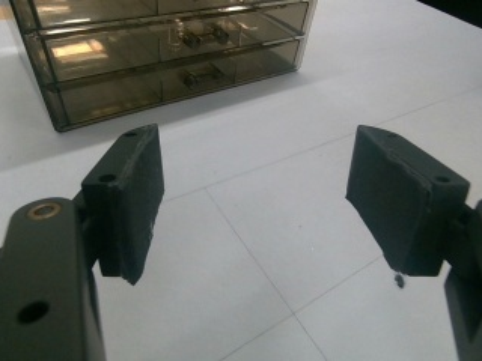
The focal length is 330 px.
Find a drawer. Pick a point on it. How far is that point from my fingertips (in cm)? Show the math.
Where the fingertips would meet: pixel (250, 166), depth ≈ 10.8 cm
Drawer: pixel (85, 101), depth ≈ 22.4 cm
Forward = object depth − fingertip depth = 22.4 − 10.8 = 11.6 cm
Right of the fingertips ≈ -10.9 cm
Down from the fingertips ≈ -5.0 cm
Straight-line distance = √(forward² + right² + down²) = √(11.6² + (-10.9)² + (-5.0)²) = 16.7 cm
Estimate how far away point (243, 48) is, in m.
0.274
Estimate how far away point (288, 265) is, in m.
0.178
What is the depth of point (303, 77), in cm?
32.6
